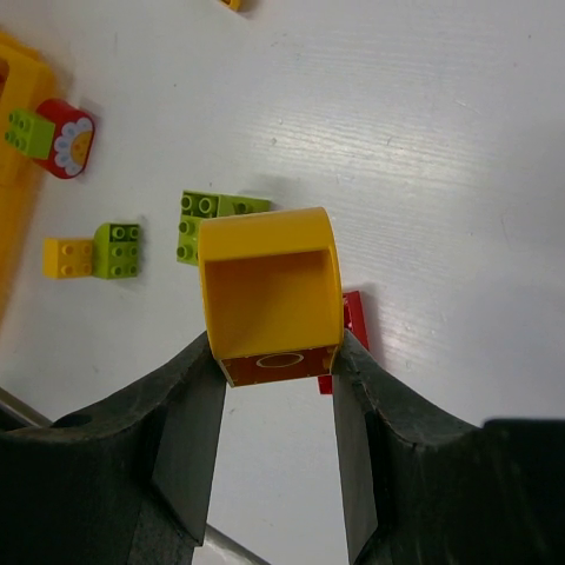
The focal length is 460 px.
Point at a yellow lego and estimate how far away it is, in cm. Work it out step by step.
Position in the image: (68, 258)
Edges: (68, 239), (68, 277)
Apparent span = 277 − 239 = 38 px
Real span ≈ 3.0 cm
Depth = focal length × real span ÷ apparent span = 460 × 3.0 ÷ 38 = 36.3 cm
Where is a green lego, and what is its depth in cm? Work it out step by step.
Position in the image: (30, 134)
Edges: (10, 127), (52, 141)
Apparent span = √((52 − 10)² + (141 − 127)²) = 44 px
Real span ≈ 3.4 cm
Depth = focal length × real span ÷ apparent span = 460 × 3.4 ÷ 44 = 35.5 cm
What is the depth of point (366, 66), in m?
0.290
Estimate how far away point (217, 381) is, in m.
0.125
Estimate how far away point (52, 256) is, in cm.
36.2
